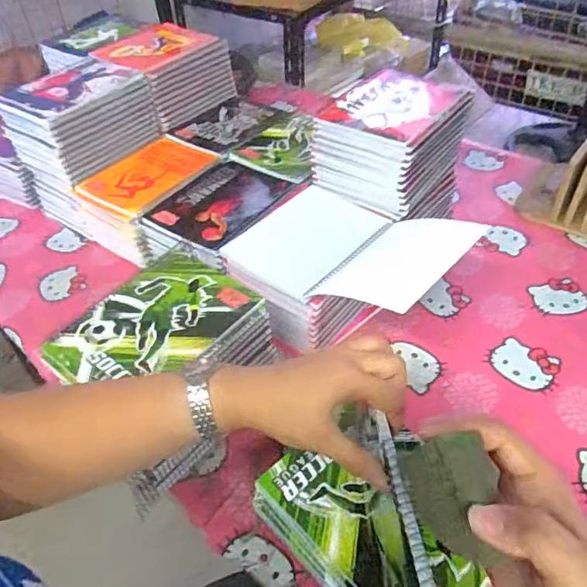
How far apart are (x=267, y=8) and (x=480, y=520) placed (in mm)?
1376

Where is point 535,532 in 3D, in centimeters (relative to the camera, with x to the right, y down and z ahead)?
(10.8, 10.7, 22.9)

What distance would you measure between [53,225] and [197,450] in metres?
0.591

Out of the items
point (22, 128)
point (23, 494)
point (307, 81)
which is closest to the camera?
point (23, 494)

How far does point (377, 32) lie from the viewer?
64.19 inches

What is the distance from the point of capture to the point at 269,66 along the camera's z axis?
155.8cm

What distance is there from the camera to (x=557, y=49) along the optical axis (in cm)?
169.3

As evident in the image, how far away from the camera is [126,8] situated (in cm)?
145.3

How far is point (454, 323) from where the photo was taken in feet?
2.377

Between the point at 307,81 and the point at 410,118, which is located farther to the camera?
the point at 307,81

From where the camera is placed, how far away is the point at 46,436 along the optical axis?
0.366 meters

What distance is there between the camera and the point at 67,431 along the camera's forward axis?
37.0cm

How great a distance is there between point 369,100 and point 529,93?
6.522ft

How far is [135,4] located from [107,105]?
81.6 centimetres

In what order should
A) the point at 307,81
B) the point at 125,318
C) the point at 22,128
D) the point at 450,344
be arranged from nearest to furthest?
the point at 125,318 → the point at 450,344 → the point at 22,128 → the point at 307,81

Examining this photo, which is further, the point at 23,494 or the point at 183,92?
the point at 183,92

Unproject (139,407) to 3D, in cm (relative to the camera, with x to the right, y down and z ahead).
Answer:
(-11.3, 8.4, 37.6)

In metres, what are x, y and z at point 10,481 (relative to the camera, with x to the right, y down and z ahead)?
(-0.201, 0.134, 0.363)

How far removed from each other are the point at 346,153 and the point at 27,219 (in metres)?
0.638

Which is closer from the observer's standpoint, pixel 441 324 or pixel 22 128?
pixel 441 324

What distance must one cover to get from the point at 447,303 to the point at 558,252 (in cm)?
21.8

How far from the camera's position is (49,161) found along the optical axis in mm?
841

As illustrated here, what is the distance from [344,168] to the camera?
0.740 meters
